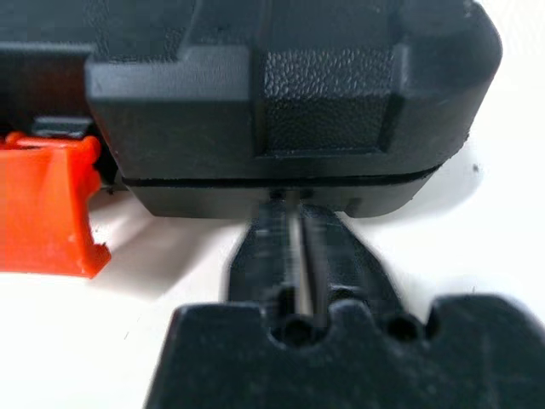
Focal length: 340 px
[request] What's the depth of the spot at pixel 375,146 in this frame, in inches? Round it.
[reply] 3in.
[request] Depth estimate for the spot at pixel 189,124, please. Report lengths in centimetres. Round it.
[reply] 8cm.
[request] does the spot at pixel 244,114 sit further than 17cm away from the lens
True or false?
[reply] False.
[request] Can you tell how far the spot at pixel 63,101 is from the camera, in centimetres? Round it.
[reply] 8cm.
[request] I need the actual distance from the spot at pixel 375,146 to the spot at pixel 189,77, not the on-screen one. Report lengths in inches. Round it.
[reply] 2in.
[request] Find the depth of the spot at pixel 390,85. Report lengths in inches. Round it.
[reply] 3in.
